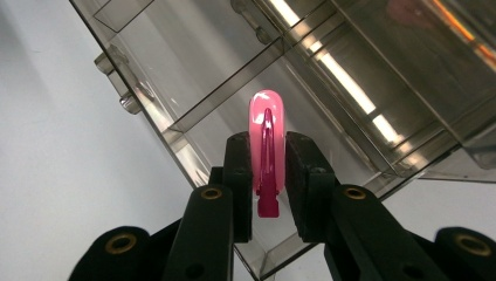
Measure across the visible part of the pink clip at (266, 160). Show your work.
True size ≈ 4.7 cm
Edge pixels: (266, 90), (266, 217)
Size in pixels = 217 − 90 = 127 px
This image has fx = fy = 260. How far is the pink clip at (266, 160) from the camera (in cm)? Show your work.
Depth = focal length × true size ÷ size in pixels = 260 × 4.7 ÷ 127 = 9.6 cm
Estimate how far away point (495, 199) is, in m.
0.136
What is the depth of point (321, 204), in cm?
7.6
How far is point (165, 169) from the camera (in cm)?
16.2
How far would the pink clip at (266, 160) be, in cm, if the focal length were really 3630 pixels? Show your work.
Depth = focal length × true size ÷ size in pixels = 3630 × 4.7 ÷ 127 = 134.3 cm
